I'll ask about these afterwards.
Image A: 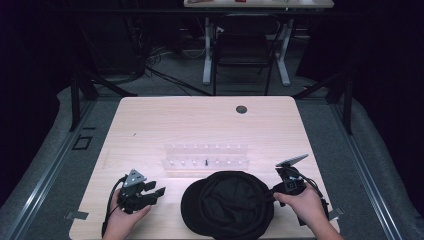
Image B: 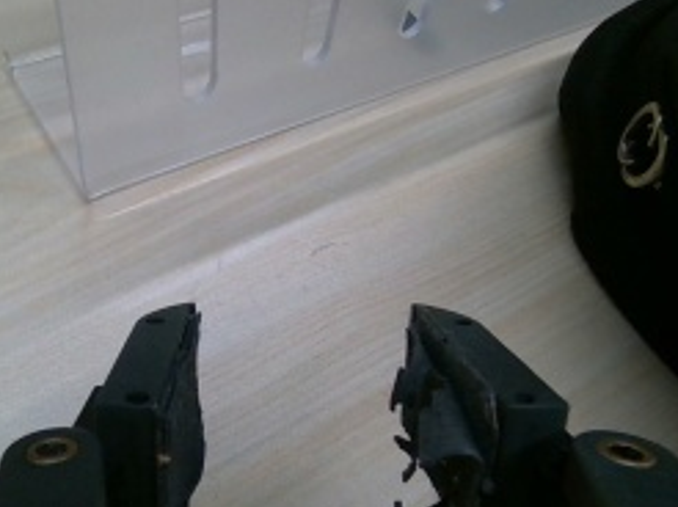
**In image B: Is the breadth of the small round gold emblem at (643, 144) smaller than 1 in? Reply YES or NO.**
YES

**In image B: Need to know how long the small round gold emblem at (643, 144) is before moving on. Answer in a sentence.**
I make the small round gold emblem at (643, 144) about 0.9 in.

